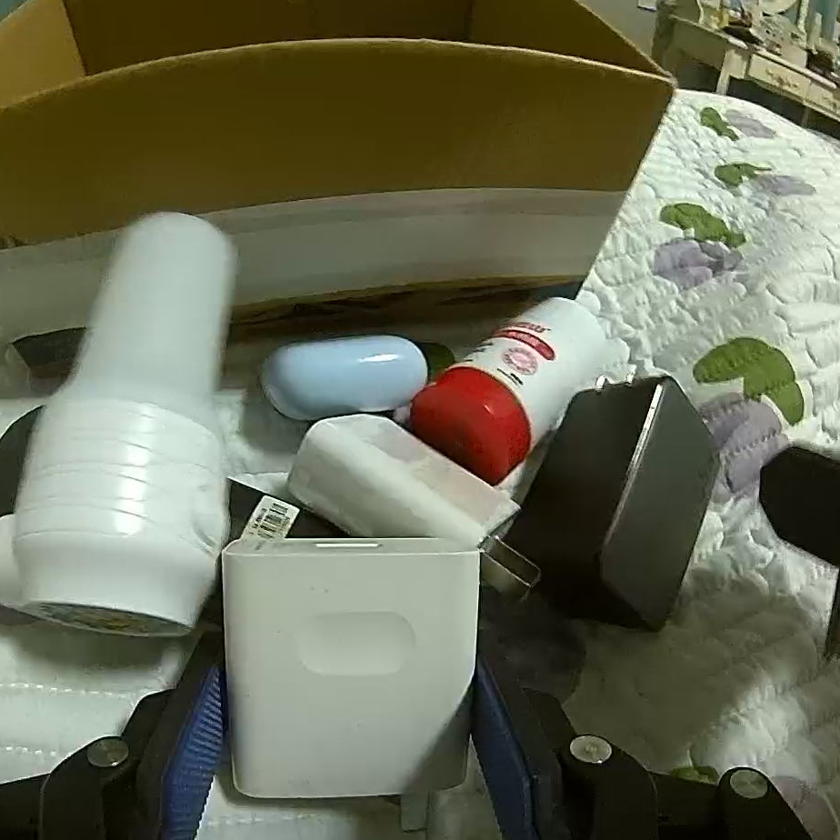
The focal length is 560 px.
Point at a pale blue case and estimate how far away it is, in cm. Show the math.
Location: (345, 374)
Edges: (260, 385), (429, 371)
Span in the image = sqrt((429 - 260)^2 + (385 - 371)^2) = 170 px
Actual span: about 5.1 cm
Distance = focal length * actual span / span in the image = 560 * 5.1 / 170 = 16.8 cm
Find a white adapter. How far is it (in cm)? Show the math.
Location: (385, 483)
Edges: (305, 436), (536, 580)
Span in the image = sqrt((536 - 305)^2 + (580 - 436)^2) = 272 px
Actual span: about 7.0 cm
Distance = focal length * actual span / span in the image = 560 * 7.0 / 272 = 14.4 cm
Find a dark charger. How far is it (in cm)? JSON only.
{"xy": [631, 501], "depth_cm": 12.6}
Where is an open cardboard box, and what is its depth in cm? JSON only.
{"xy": [276, 137], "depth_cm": 10.4}
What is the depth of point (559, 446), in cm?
15.5
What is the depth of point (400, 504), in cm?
13.1
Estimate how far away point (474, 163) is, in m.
0.118
